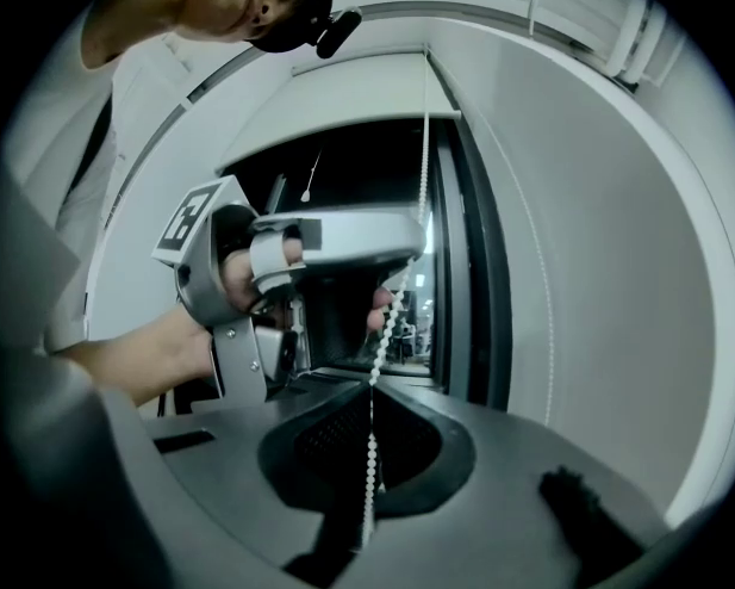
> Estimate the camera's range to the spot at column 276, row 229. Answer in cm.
11.1 cm or so.
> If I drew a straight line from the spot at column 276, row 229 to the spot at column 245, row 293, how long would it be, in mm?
They're about 51 mm apart.
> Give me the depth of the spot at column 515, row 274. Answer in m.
0.203 m or so.
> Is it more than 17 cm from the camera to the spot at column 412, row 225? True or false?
False.
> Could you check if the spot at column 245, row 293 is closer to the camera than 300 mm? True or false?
True.
